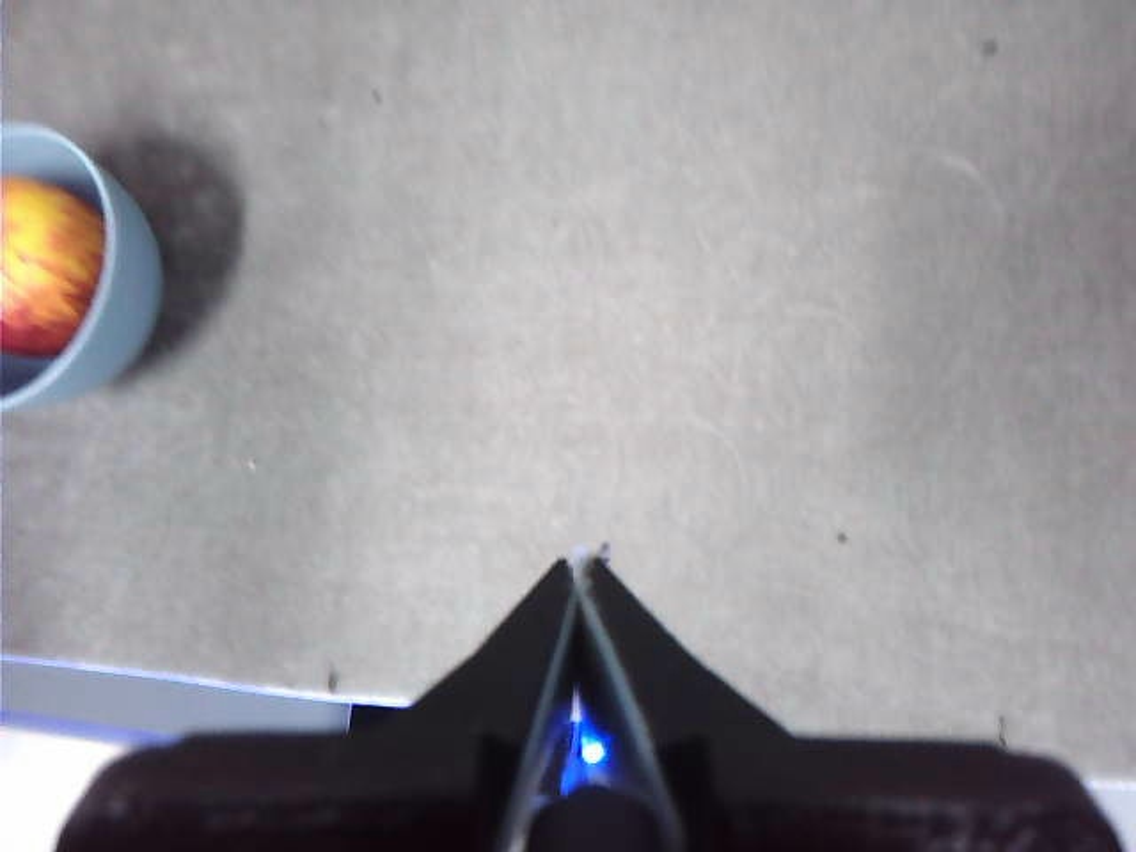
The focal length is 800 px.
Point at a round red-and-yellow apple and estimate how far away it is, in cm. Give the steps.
Location: (54, 231)
Edges: (50, 356), (53, 187)
Size in the image = sqrt((53 - 50)^2 + (356 - 187)^2) = 169 px
Real size: about 7.0 cm
Distance from the camera = focal length * real size / size in the image = 800 * 7.0 / 169 = 33.1 cm
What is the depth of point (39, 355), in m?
0.343
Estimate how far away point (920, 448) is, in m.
0.286
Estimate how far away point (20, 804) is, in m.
0.365
